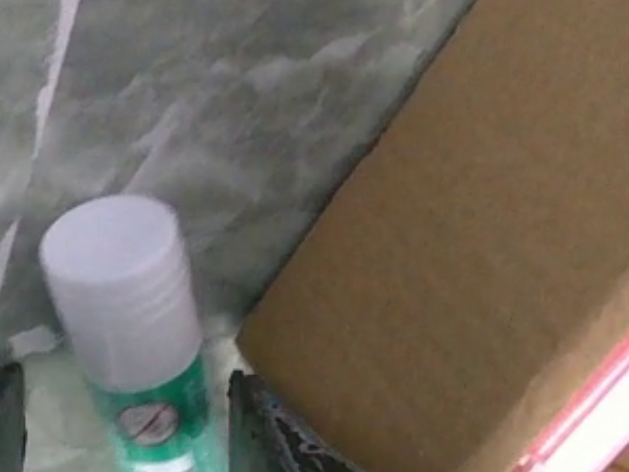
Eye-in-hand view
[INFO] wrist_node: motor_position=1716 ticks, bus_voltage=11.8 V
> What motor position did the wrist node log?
1716 ticks
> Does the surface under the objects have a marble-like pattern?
Yes, it has a grey-green marbled pattern with pale streaks.
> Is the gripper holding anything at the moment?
Nothing clearly gripped; a capped container is between the jaws
> Distance of the box wall at (623, 128) relative to the surface at (380, 60)? (Unit: cm)
Close to 3.9 cm.
> How far is the surface at (502, 346) from where the picture was taken? (Unit: cm)
Depth: 12.0 cm.
> Could you tell me how far apart the green-and-white glue stick at (149, 409) and the surface at (488, 255) really are? (Unit: cm)
I get 5.3 cm.
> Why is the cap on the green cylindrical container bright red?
The cap isn't red; it's white.
